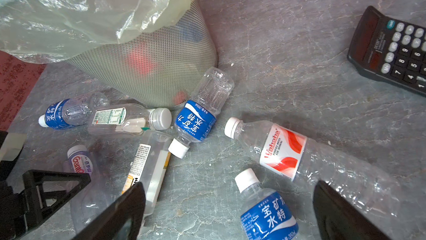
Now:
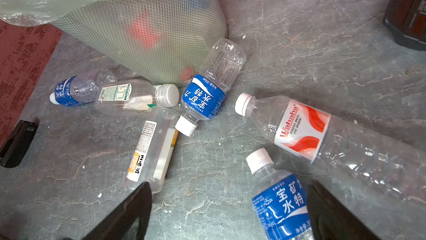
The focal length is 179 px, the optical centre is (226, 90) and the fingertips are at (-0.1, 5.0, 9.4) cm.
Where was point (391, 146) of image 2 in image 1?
[356, 164]
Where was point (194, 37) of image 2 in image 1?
[187, 66]
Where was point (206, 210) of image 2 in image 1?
[198, 230]
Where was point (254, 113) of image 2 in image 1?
[242, 135]
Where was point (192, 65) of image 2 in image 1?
[185, 90]
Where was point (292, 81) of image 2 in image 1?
[275, 105]
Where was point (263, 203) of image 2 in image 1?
[250, 220]
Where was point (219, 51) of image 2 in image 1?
[210, 79]
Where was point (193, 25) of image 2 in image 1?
[187, 55]
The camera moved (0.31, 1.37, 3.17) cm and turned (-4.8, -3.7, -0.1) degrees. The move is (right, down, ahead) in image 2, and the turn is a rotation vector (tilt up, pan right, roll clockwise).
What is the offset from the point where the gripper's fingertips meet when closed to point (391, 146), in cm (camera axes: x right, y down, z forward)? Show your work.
In image 1: (356, 164)
Lens distortion: small
With the camera's turn undone = (356, 164) rotated by (4.8, 3.7, 0.1) degrees = (370, 150)
Disparity in x = 370 - 391 = -21 px
Pixels from centre = 370 - 226 = 144 px
Depth = (focal length * move right - pixels from centre * move ahead) / disparity = (179 * 0.31 - 144 * 3.17) / (-21) = (55.49 - 456.48) / (-21) = -400.99 / (-21) = 19.1 cm
Right of the camera ≈ 17.7 cm
Down from the camera ≈ 5.6 cm
From the fingertips = (right, down, depth) - fingertips = (17.7, 5.6, 19.1) - (-0.1, 5.0, 9.4) = (17.8, 0.6, 9.7) cm
Is that point where the fingertips would close? no
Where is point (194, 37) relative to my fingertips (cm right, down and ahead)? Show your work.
In image 1: (187, 66)
Lens distortion: small, but non-square pixels can throw off triangulation
Estimated depth ≈ 28.7 cm
Right of the camera ≈ -5.1 cm
Down from the camera ≈ -7.9 cm
From the fingertips = (right, down, depth) - fingertips = (-5.1, -7.9, 28.7) - (-0.1, 5.0, 9.4) = (-5.0, -12.9, 19.3) cm
Is that point where the fingertips would close? no
